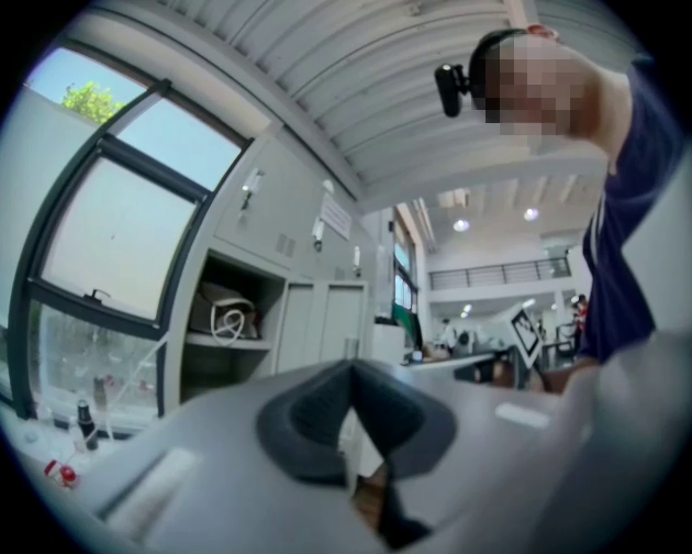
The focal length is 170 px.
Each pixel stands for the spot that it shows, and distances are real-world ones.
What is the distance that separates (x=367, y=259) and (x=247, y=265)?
26.86 inches

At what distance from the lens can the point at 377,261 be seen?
42.39 inches

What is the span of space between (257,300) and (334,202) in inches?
21.70

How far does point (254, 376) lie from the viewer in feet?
1.632

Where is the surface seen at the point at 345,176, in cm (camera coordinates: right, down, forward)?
(-0.9, -104.4, 156.2)

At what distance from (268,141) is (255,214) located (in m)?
0.305

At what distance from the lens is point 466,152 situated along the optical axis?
3.887ft

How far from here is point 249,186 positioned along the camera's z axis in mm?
409

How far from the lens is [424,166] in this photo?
1446 mm

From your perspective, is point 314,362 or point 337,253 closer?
point 314,362

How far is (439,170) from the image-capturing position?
132.4 centimetres

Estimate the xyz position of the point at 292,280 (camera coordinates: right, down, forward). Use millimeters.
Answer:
(-163, 12, 493)

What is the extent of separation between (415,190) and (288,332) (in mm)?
1761

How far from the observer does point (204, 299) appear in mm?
408

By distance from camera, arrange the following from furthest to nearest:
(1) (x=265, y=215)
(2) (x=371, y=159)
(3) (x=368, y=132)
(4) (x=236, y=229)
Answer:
(2) (x=371, y=159) > (3) (x=368, y=132) > (1) (x=265, y=215) > (4) (x=236, y=229)

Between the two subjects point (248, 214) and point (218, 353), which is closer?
point (248, 214)

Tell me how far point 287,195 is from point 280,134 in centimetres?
104.9

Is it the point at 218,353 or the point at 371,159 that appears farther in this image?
the point at 371,159

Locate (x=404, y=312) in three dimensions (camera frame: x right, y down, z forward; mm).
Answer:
(905, 553, 2434)

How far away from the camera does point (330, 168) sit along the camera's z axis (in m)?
1.502

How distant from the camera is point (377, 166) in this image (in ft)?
5.289

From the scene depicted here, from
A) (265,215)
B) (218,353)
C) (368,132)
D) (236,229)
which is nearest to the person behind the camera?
(236,229)

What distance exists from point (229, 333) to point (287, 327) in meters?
0.175
